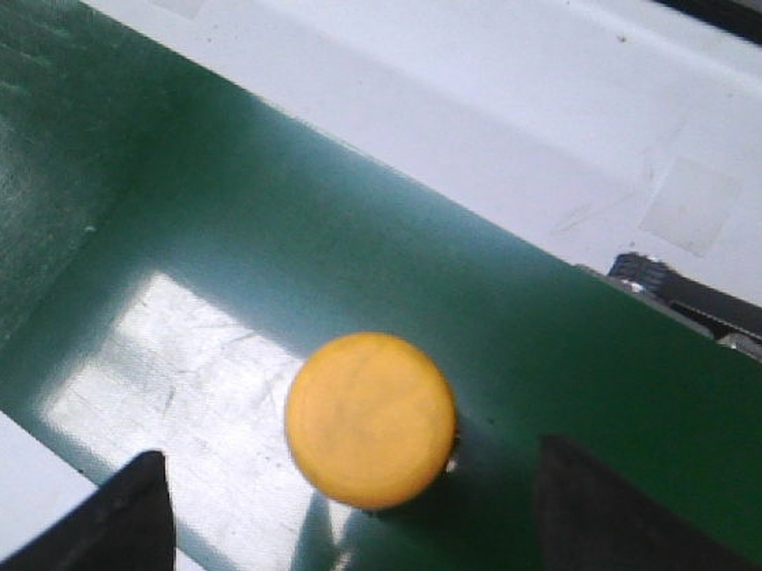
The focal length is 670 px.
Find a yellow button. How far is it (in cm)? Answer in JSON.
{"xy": [370, 420], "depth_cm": 14.9}
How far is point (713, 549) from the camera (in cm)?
8.0
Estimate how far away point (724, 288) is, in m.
0.28
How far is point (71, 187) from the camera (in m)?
0.26
